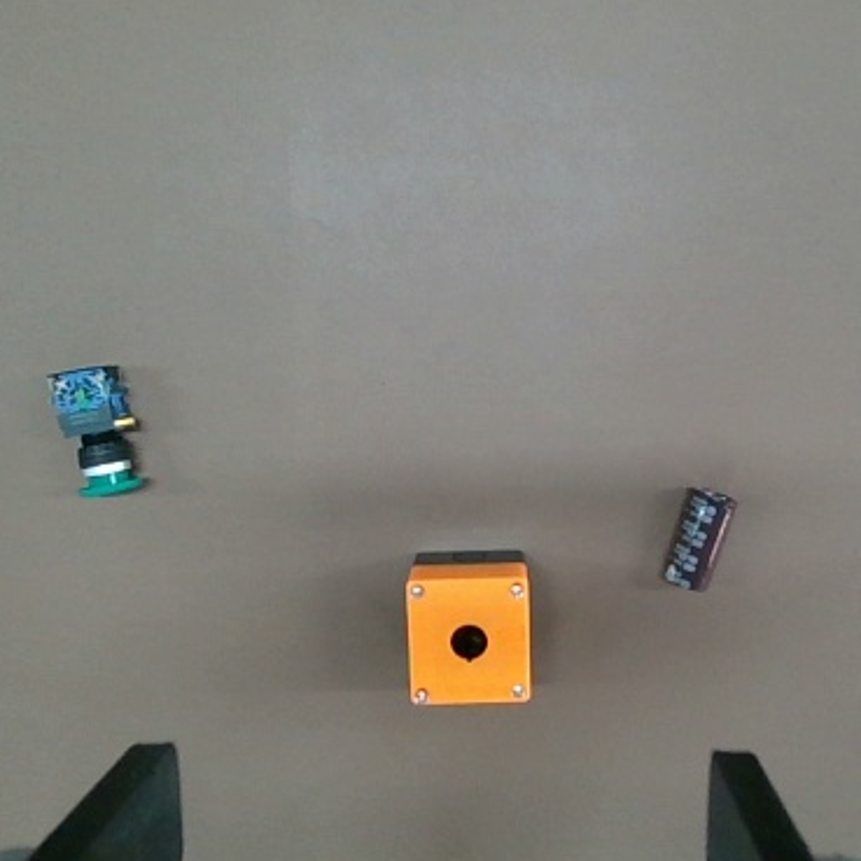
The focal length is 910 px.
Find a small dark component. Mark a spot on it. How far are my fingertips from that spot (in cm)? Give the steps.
Where the fingertips would meet: pixel (452, 773), depth ≈ 16.4 cm
Small dark component: pixel (701, 537), depth ≈ 56.4 cm
Forward = object depth - fingertip depth = 56.4 - 16.4 = 40.0 cm
Right of the fingertips ≈ 12.9 cm
Down from the fingertips ≈ -0.2 cm
Distance = √(forward² + right² + down²) = √(40.0² + 12.9² + (-0.2)²) = 42.0 cm
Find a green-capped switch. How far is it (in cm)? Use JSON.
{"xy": [99, 432], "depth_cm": 54.4}
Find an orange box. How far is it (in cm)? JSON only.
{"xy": [467, 633], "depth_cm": 54.4}
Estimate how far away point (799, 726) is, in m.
0.616
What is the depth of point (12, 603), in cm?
58.9
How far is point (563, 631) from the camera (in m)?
0.600
